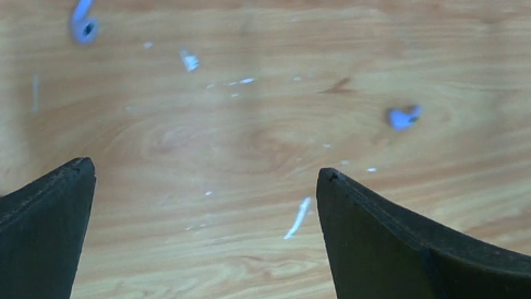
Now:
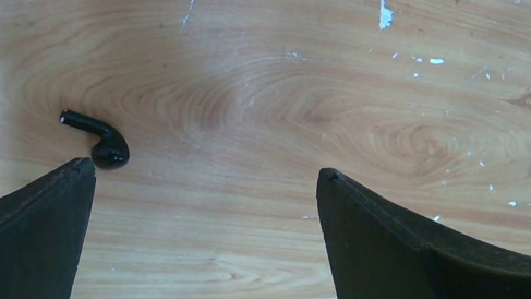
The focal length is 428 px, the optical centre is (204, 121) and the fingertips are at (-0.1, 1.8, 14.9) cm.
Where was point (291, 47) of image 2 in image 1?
[123, 104]
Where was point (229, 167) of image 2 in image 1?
[108, 205]
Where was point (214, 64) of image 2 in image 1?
[66, 133]
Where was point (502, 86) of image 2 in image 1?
[313, 83]
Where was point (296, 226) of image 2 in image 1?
[184, 237]
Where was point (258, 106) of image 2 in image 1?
[113, 153]
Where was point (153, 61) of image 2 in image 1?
[19, 144]
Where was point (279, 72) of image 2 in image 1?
[121, 124]
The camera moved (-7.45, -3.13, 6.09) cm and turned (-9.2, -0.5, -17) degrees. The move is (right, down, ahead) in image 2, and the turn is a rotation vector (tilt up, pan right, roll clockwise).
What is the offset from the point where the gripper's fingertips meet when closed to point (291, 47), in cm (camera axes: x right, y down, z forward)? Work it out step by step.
Match in image 1: (123, 104)
Lens distortion: small
Without the rotation = (123, 104) rotated by (9.2, 0.5, 17) degrees = (144, 12)
Disparity in x = 144 - 291 = -147 px
Pixels from centre = 144 - 204 = -60 px
Depth = (focal length · move right - pixels from centre · move ahead) / disparity = (428 · (-7.45) - (-60) · 6.09) / (-147) = (-3188.6 - (-365.4)) / (-147) = -2823.2 / (-147) = 19.2 cm
Right of the camera = (x - centre x) · depth / focal length = (291 - 204) · 19.2 / 428 = 3.9 cm
Down from the camera = (y - centre y) · depth / focal length = (47 - 121) · 19.2 / 428 = -3.3 cm
Offset = (right, down, depth) - fingertips = (3.9, -3.3, 19.2) - (-0.1, 1.8, 14.9) = (4.0, -5.1, 4.3) cm
If I closed now, would that point be between the fingertips? no
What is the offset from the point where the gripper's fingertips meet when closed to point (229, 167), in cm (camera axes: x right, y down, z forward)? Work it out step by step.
Match in image 1: (108, 205)
Lens distortion: small
Without the rotation = (108, 205) rotated by (9.2, 0.5, 17) degrees = (103, 106)
Disparity in x = 103 - 229 = -126 px
Pixels from centre = 103 - 204 = -101 px
Depth = (focal length · move right - pixels from centre · move ahead) / disparity = (428 · (-7.45) - (-101) · 6.09) / (-126) = (-3188.6 - (-615.09)) / (-126) = -2573.51 / (-126) = 20.4 cm
Right of the camera = (x - centre x) · depth / focal length = (229 - 204) · 20.4 / 428 = 1.2 cm
Down from the camera = (y - centre y) · depth / focal length = (167 - 121) · 20.4 / 428 = 2.2 cm
Offset = (right, down, depth) - fingertips = (1.2, 2.2, 20.4) - (-0.1, 1.8, 14.9) = (1.3, 0.4, 5.5) cm
If I closed now, would that point be between the fingertips? no
